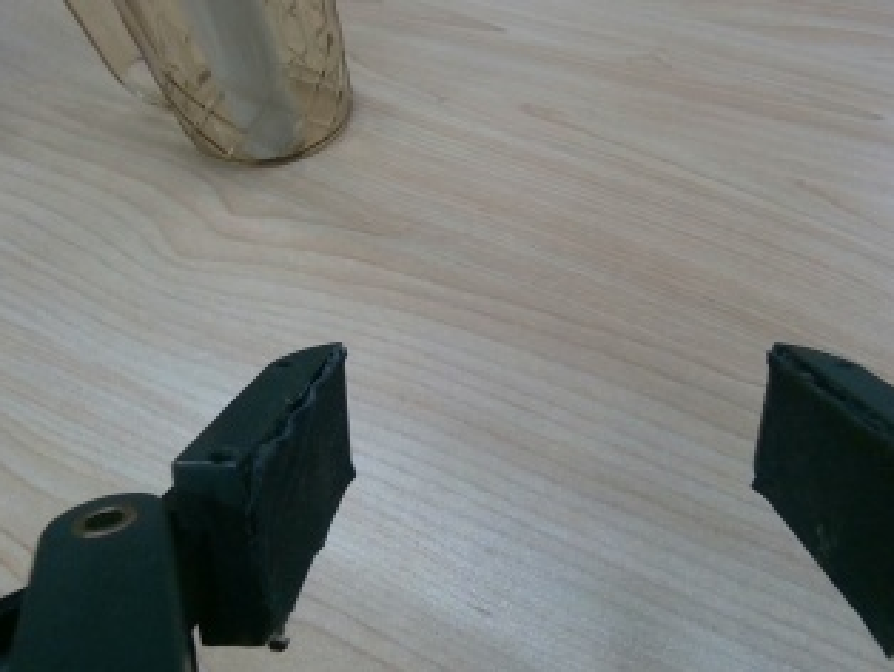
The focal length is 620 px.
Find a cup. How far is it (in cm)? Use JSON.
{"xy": [234, 64], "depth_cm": 21.4}
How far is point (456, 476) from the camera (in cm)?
17.2
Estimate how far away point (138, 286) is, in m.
0.212
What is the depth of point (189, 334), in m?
0.201
